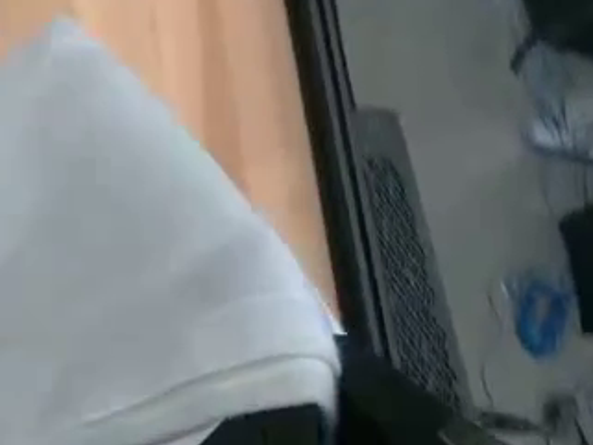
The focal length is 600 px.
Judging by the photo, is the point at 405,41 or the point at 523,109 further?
the point at 523,109

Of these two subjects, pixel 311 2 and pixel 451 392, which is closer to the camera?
pixel 311 2

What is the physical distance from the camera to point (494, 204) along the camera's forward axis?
6.774 feet

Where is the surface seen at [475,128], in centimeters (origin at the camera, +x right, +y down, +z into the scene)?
(61.4, -32.1, 212.5)

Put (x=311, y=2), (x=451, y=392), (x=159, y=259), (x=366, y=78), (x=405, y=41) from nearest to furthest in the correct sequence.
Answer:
(x=159, y=259) < (x=311, y=2) < (x=451, y=392) < (x=366, y=78) < (x=405, y=41)

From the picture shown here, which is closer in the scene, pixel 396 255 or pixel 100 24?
pixel 100 24

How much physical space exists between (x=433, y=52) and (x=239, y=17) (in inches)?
72.44

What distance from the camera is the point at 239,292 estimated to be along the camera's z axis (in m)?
0.10

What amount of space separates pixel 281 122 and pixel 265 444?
0.31 metres

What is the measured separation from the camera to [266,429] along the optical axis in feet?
0.22

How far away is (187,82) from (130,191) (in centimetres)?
21.0

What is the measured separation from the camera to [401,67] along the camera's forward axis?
192.8 cm

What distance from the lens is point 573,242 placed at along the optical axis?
90.61 inches

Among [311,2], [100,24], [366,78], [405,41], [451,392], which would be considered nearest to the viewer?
[100,24]

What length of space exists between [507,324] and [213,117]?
1.77 m

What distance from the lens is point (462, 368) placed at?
76.4 centimetres

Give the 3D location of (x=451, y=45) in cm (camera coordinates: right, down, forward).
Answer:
(53.9, -61.7, 216.5)

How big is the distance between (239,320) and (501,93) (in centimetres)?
240.5

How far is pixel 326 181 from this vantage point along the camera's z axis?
36.3 centimetres

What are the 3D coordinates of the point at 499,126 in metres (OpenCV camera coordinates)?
(0.732, -0.344, 2.237)

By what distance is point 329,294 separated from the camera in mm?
346

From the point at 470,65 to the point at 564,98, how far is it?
27.31 inches

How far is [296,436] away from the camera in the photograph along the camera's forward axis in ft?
0.22
